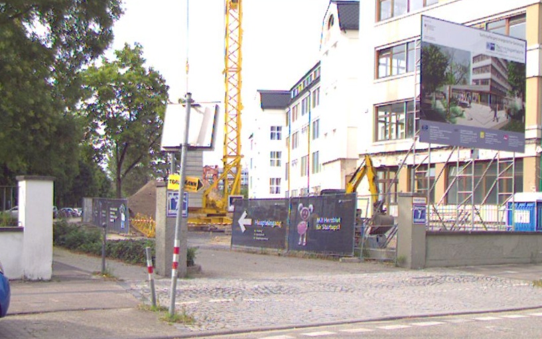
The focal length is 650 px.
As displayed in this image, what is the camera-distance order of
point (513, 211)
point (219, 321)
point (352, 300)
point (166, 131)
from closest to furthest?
point (219, 321)
point (166, 131)
point (352, 300)
point (513, 211)

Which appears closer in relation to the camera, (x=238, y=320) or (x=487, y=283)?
(x=238, y=320)

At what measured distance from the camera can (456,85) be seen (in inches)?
814

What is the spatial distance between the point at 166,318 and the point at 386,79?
130 feet

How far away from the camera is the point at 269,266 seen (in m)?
15.8

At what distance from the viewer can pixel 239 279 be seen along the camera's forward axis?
521 inches

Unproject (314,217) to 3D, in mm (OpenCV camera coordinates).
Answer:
(1356, 1487, 21492)

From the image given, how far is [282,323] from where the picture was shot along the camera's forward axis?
364 inches

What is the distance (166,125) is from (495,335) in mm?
5146

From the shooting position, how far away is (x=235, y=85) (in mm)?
42986

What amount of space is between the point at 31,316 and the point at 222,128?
1365 inches

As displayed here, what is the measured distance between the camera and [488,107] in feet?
70.8

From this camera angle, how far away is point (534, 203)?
24.2 metres

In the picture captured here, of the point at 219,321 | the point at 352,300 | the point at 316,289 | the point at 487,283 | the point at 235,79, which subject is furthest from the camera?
the point at 235,79

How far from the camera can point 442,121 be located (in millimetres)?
20237

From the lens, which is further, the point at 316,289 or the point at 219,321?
the point at 316,289

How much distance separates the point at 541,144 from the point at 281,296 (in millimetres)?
30822

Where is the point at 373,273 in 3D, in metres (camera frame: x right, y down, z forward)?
(2.32, 2.32, 15.44)

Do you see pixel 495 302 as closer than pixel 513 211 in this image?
Yes

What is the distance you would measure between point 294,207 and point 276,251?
1.65m

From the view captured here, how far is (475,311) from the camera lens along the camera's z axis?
10920 millimetres

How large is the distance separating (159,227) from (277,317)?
489cm

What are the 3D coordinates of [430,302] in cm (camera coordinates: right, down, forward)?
(278, 229, 1204)
